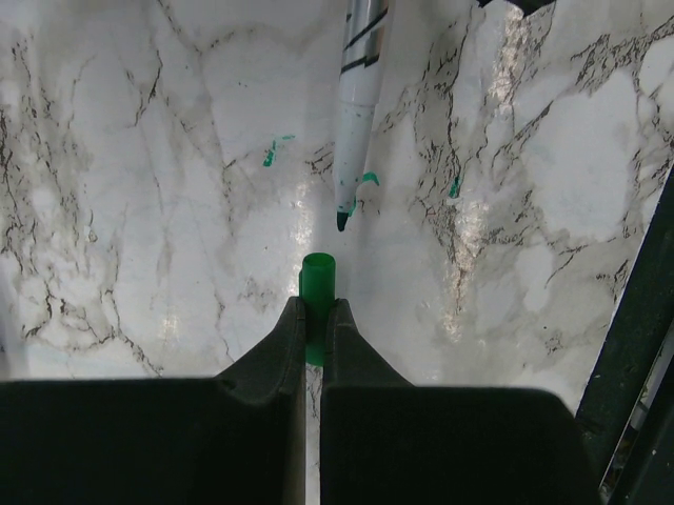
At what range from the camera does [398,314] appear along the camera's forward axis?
0.169 metres

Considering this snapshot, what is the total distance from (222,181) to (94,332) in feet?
0.307

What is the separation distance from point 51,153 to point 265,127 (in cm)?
8.8

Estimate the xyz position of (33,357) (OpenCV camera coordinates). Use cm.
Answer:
(-14.2, 4.6, 18.9)

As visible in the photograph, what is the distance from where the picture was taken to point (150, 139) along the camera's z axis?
15.7cm

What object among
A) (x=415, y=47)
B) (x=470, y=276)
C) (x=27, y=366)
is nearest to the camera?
(x=415, y=47)

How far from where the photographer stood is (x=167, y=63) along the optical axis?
0.149 meters

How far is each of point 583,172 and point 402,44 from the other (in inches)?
3.12

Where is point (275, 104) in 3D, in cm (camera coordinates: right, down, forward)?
(-2.4, -5.6, 15.0)

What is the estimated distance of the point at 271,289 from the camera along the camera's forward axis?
17.0 centimetres

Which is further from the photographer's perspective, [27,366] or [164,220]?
[27,366]

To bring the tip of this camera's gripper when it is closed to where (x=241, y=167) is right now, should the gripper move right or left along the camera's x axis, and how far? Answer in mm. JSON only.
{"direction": "left", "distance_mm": 31}

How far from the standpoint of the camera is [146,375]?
0.612 ft

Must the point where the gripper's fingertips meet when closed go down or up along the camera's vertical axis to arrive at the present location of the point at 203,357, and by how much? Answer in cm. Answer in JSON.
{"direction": "down", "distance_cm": 2.5}

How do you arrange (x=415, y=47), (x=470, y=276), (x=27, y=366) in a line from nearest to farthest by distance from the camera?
(x=415, y=47), (x=470, y=276), (x=27, y=366)

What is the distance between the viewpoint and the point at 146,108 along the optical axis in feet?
0.507

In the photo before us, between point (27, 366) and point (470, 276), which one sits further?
point (27, 366)

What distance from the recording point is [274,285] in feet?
0.556

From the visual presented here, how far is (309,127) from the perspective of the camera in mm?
152

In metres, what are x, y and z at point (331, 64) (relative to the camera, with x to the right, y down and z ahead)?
(-0.003, -0.068, 0.145)

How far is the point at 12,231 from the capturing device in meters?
0.173

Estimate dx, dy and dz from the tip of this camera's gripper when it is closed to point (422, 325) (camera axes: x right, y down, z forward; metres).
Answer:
(0.040, 0.009, 0.020)

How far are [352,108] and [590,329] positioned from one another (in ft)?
0.443

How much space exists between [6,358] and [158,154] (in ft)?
0.414

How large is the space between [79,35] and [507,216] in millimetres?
171

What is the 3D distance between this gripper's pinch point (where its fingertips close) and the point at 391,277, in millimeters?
33

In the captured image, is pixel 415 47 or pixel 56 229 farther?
pixel 56 229
